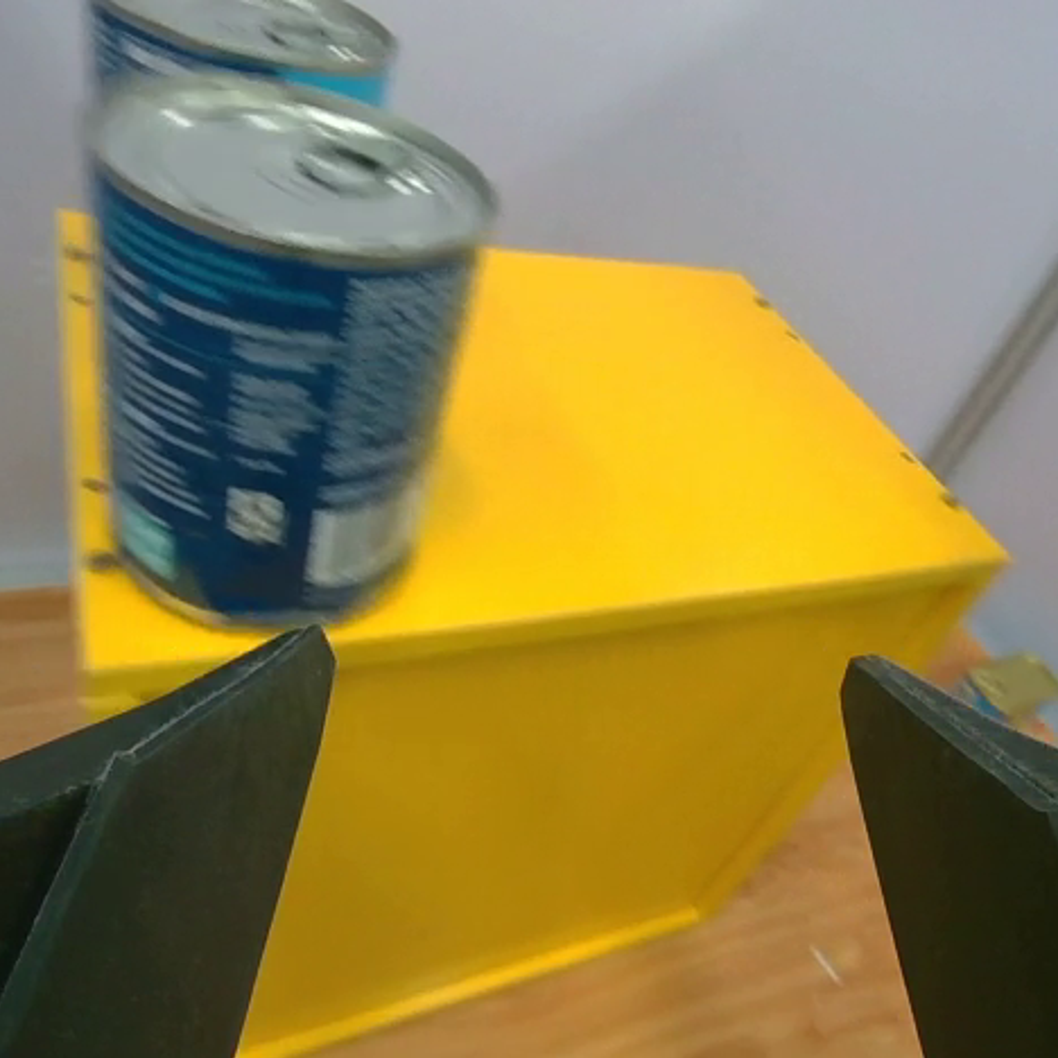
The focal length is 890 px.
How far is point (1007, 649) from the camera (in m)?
0.959
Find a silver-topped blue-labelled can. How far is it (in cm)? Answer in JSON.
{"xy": [290, 231], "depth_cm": 16.6}
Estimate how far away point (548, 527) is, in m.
0.299
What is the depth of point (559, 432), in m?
0.342
